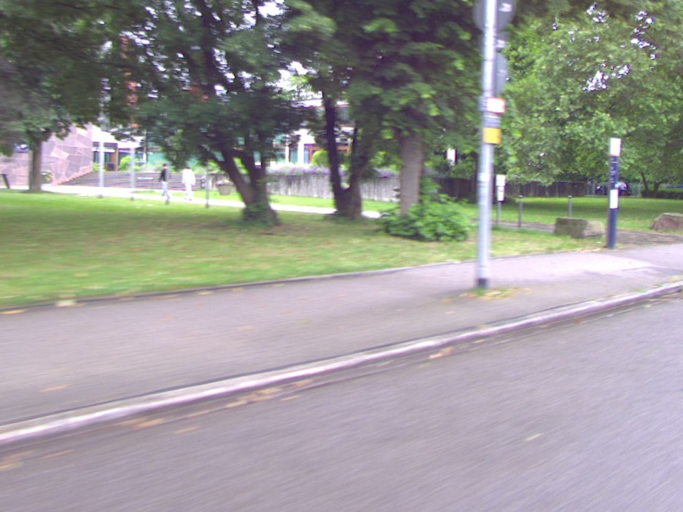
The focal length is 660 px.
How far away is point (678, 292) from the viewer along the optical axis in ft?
35.9

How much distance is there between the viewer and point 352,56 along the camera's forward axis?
532 inches

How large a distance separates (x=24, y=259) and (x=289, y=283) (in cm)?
397

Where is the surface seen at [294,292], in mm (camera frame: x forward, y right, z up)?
(8507, -612, -445)

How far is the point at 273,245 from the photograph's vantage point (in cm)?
1217

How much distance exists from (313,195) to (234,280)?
31337 mm

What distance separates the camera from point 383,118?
15.0 meters

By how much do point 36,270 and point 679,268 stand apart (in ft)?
36.6

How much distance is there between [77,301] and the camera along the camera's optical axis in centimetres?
713

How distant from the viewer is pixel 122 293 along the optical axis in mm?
7534

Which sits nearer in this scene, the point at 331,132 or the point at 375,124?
the point at 375,124

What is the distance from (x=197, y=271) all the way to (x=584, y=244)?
991 centimetres

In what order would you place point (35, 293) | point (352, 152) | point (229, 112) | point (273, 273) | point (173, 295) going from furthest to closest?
point (352, 152)
point (229, 112)
point (273, 273)
point (173, 295)
point (35, 293)

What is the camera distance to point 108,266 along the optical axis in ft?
28.6

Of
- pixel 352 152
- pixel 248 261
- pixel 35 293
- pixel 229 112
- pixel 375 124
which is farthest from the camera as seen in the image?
pixel 352 152

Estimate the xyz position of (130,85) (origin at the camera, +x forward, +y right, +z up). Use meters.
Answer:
(16.31, -5.41, 4.20)

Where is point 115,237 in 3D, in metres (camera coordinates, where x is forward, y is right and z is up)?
(12.84, -4.50, 0.35)

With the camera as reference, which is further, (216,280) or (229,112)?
(229,112)

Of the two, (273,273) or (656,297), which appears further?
(656,297)

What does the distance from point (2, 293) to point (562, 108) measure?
29.5 meters

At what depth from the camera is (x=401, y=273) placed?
34.1 ft

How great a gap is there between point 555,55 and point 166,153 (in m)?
19.2

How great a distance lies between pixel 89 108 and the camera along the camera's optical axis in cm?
1926
